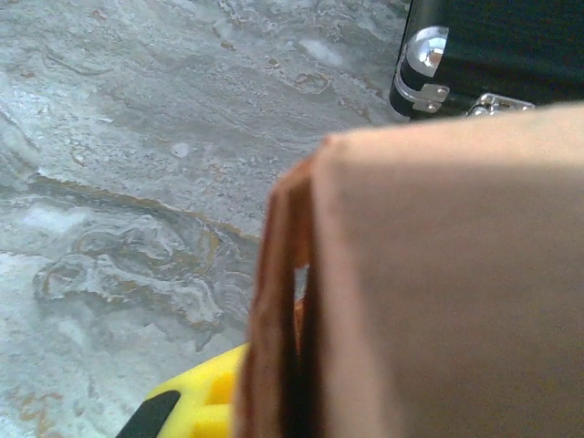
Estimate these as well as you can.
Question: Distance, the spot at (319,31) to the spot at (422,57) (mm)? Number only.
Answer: 104

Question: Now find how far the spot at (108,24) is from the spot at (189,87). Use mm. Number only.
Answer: 81

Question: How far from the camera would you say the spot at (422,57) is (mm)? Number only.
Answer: 167

